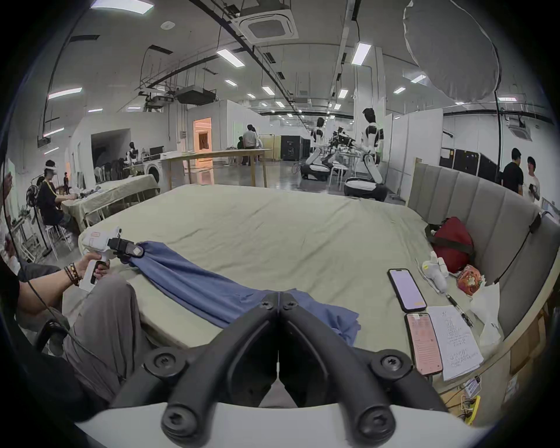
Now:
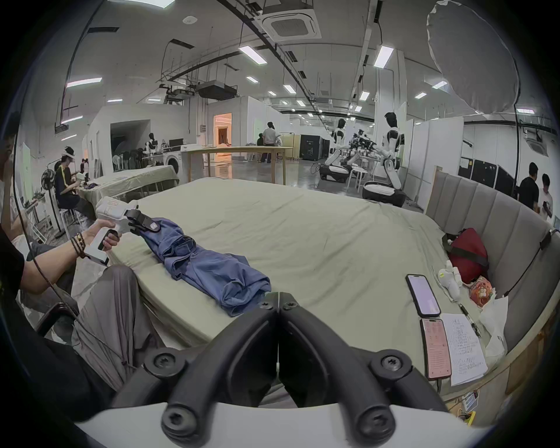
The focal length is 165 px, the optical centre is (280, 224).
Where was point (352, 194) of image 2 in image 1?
[334, 191]
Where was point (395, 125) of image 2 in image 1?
[373, 120]
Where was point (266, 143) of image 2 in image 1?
[246, 146]
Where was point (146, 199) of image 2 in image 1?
[128, 212]
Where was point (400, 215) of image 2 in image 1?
[381, 209]
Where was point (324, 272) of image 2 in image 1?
[300, 274]
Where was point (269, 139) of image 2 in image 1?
[249, 142]
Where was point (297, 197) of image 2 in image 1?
[274, 199]
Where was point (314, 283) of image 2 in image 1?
[291, 286]
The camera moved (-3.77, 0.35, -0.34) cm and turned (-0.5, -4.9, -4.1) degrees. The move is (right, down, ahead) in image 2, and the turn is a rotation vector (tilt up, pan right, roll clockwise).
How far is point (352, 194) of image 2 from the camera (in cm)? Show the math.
Same point in image 1: (334, 191)
Lens distortion: too large to triangulate
Depth by eye ≈ 297.0 cm
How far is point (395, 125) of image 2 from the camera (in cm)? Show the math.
Same point in image 1: (373, 120)
Lens distortion: too large to triangulate
Depth by eye ≈ 181.8 cm
